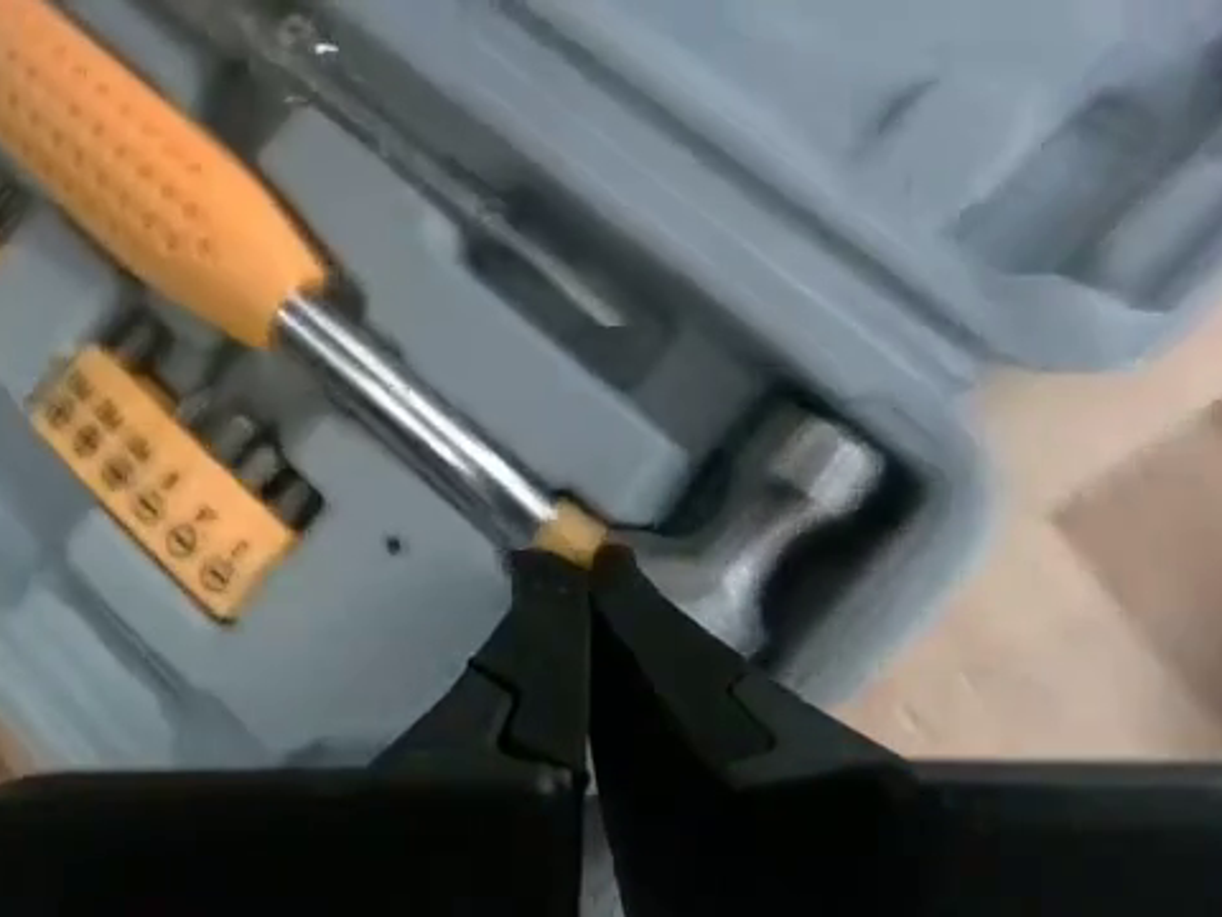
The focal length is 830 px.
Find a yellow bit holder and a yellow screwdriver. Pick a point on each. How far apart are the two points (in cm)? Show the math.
Yellow bit holder: pixel (210, 531), depth ≈ 12.1 cm
Yellow screwdriver: pixel (141, 177), depth ≈ 11.9 cm
Gap in the image plane ≈ 5.2 cm
Depth gap = 12.1 − 11.9 = 0.2 cm
Total distance = √(gap in the image plane² + depth gap²) = √(5.2² + 0.2²) = 5.2 cm
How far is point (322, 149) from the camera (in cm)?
12.1
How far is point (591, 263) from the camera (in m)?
0.115
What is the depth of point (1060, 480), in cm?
11.8
